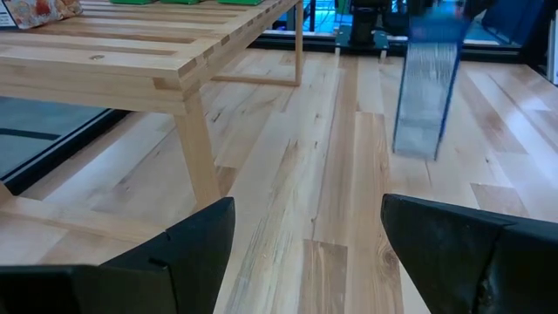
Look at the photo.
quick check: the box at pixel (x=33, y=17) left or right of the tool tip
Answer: Left
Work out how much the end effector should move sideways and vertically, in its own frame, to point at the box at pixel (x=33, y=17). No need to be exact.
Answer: Left 8in, up 3in
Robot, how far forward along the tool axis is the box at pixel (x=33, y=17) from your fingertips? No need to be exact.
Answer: 5in
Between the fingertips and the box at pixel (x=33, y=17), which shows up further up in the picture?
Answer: The box at pixel (x=33, y=17)
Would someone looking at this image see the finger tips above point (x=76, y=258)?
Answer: Yes
